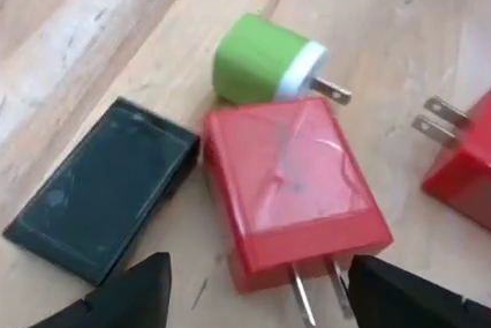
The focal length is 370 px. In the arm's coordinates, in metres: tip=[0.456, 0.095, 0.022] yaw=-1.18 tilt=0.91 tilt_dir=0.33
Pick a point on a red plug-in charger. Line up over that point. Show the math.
Red plug-in charger: pixel (295, 191)
Where the gripper would land: (257, 266)
Gap right in the image ≈ 0.011 m
Gap up in the image ≈ 0.021 m
Image right, in the arm's axes = (cos(yaw), sin(yaw)) = (cos(-1.18), sin(-1.18)) = (0.381, -0.925)
Image up, in the arm's axes = (-sin(yaw), cos(yaw)) = (0.925, 0.381)
Move = gap right × image right + gap up × image up = 0.011 × (0.381, -0.925) + 0.021 × (0.925, 0.381) = (0.024, -0.002) m
Goal = tip + move = (0.456, 0.095) + (0.024, -0.002) = (0.480, 0.093) m
Length of the move = √(0.024² + (-0.002)²) = 0.024 m
Lined up already (within 0.02 m)? 0.024 ≥ 0.02, so no
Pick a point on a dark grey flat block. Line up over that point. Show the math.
Dark grey flat block: pixel (106, 191)
Where the gripper would land: (257, 266)
Gap right in the image ≈ -0.047 m
Gap up in the image ≈ 0.023 m
Image right, in the arm's axes = (cos(yaw), sin(yaw)) = (cos(-1.18), sin(-1.18)) = (0.381, -0.925)
Image up, in the arm's axes = (-sin(yaw), cos(yaw)) = (0.925, 0.381)
Move = gap right × image right + gap up × image up = -0.047 × (0.381, -0.925) + 0.023 × (0.925, 0.381) = (0.003, 0.052) m
Goal = tip + move = (0.456, 0.095) + (0.003, 0.052) = (0.459, 0.147) m
Length of the move = √(0.003² + 0.052²) = 0.052 m
Lined up already (within 0.02 m)? 0.052 ≥ 0.02, so no
